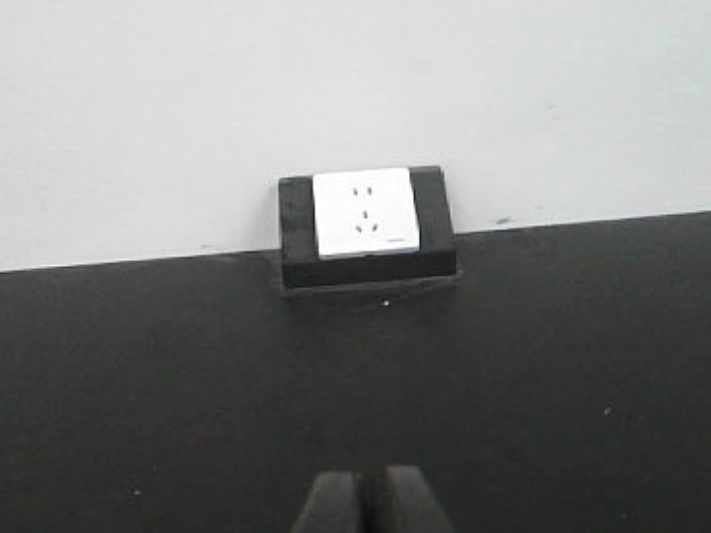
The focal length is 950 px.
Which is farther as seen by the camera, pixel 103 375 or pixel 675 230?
pixel 675 230

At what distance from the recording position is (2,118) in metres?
0.80

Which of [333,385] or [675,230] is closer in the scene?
[333,385]

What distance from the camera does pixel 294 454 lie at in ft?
1.90

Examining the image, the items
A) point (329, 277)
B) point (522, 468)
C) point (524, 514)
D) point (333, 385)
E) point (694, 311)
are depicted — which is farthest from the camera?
point (329, 277)

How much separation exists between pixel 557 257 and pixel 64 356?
0.41 meters

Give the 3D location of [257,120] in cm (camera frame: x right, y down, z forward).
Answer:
(-8.4, -12.5, 81.6)

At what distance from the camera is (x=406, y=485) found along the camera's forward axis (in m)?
0.11

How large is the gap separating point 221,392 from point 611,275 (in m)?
0.33

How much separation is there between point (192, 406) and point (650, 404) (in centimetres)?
29.9

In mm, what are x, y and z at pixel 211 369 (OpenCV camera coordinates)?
(-103, 74, 677)

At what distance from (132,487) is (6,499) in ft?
0.24

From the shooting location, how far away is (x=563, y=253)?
80.9 cm

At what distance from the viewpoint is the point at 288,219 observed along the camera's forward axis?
2.623ft

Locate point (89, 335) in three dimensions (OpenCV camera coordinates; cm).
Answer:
(-20.6, 5.3, 73.6)

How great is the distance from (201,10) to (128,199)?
0.18m

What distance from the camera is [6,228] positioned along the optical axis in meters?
0.84

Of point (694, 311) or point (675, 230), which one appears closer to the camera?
point (694, 311)

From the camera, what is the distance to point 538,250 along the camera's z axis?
821 mm

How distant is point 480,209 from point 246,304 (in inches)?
9.40

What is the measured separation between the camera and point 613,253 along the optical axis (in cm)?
80.2

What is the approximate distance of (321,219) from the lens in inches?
31.24

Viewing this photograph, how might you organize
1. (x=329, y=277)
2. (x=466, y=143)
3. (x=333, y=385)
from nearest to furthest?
(x=333, y=385) < (x=329, y=277) < (x=466, y=143)
